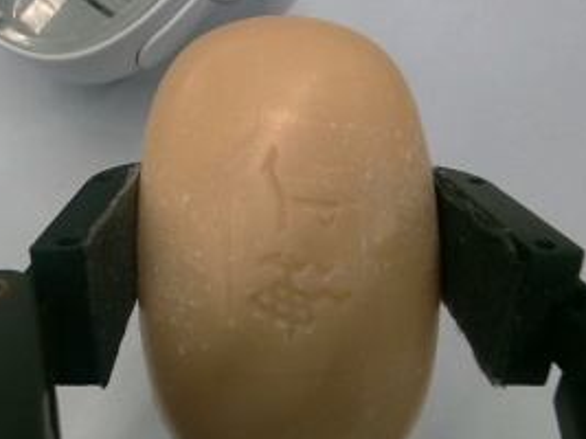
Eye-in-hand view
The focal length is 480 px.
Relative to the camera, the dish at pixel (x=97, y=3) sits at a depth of 5.8 in.
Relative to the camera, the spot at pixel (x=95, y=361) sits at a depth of 2.9 in.
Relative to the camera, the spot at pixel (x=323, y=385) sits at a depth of 3.0 in.
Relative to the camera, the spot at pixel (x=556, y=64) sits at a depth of 8.1 in.
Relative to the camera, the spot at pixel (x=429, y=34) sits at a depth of 7.9 in.
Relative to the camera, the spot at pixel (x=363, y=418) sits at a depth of 3.2 in.
